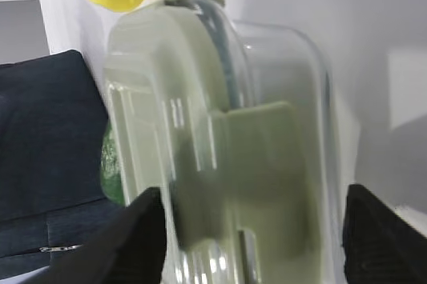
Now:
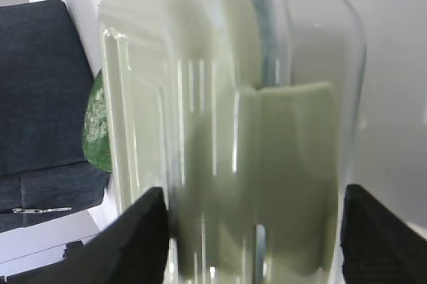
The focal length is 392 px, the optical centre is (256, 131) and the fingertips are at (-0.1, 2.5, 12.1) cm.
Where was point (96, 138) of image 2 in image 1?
[112, 175]
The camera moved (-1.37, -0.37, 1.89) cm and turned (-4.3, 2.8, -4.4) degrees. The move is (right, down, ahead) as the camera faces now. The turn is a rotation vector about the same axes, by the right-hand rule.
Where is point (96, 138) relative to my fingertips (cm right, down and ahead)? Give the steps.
Same point in image 1: (112, 175)
Lens distortion: small
Corrected for the turn = (112, 175) rotated by (4.3, -2.8, 4.4) degrees = (89, 134)
Shift in x = 89 - 96 = -7 px, too small to triangulate
Estimated depth ≈ 29.1 cm
Right of the camera ≈ -11.7 cm
Down from the camera ≈ 0.6 cm
Offset = (right, down, depth) - fingertips = (-11.7, 0.6, 29.1) - (-0.1, 2.5, 12.1) = (-11.6, -1.9, 17.0) cm
Would the fingertips close on that exact spot? no
